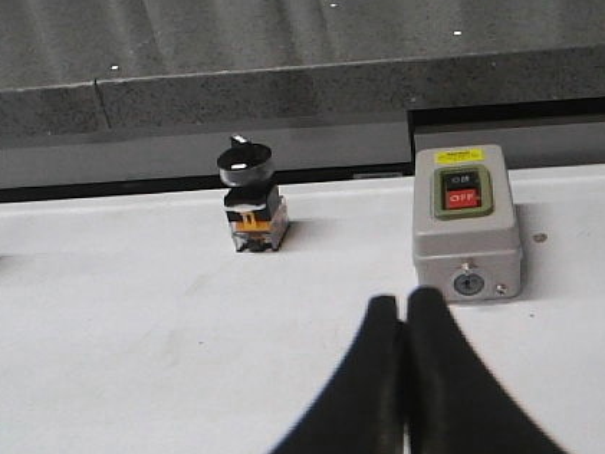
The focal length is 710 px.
Looking at the picture, what's the actual width of the switch box at (x=466, y=226)? Roughly is fine.
56 millimetres
Guess how far the switch box at (x=466, y=226) is from the lens. Roughly is fine.
377 millimetres
